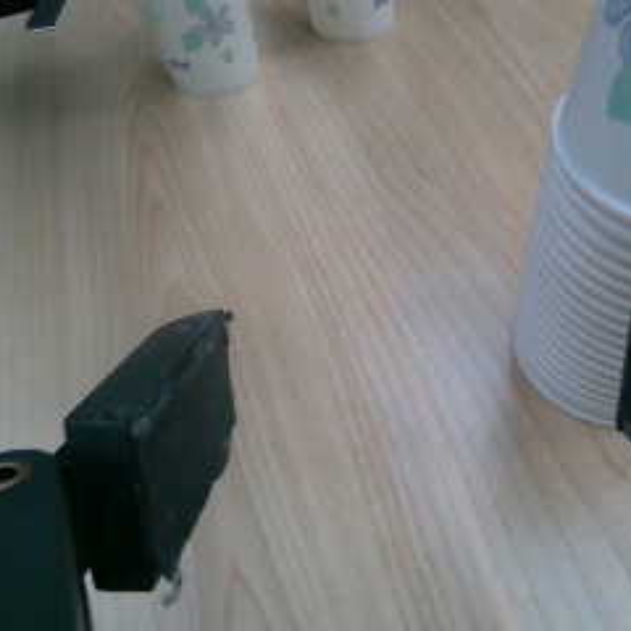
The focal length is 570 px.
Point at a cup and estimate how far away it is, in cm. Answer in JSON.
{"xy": [201, 27], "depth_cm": 30.5}
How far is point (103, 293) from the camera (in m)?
0.253
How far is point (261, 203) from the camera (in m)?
0.278
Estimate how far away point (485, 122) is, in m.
0.301
